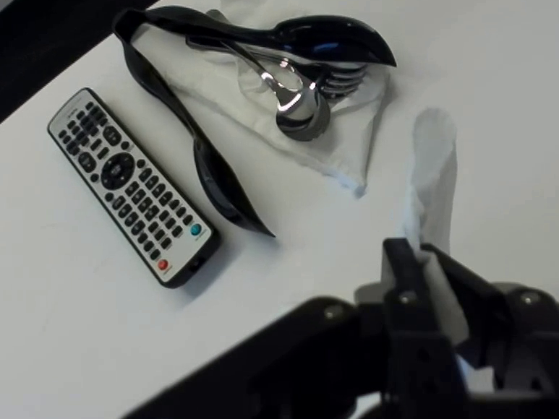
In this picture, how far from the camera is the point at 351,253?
32.3 centimetres
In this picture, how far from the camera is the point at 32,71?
193.4 centimetres
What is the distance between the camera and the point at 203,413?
8.9 centimetres
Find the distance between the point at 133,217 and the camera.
38.4 centimetres
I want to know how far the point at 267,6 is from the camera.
42.2 centimetres
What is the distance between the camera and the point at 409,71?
35.4 centimetres
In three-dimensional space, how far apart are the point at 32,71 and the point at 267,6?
176.7 centimetres
